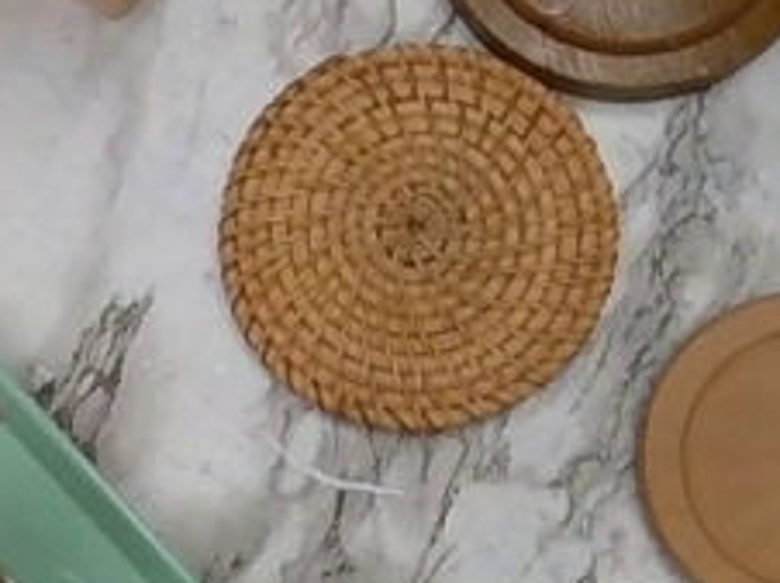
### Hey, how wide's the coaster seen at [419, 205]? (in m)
About 0.106 metres across.

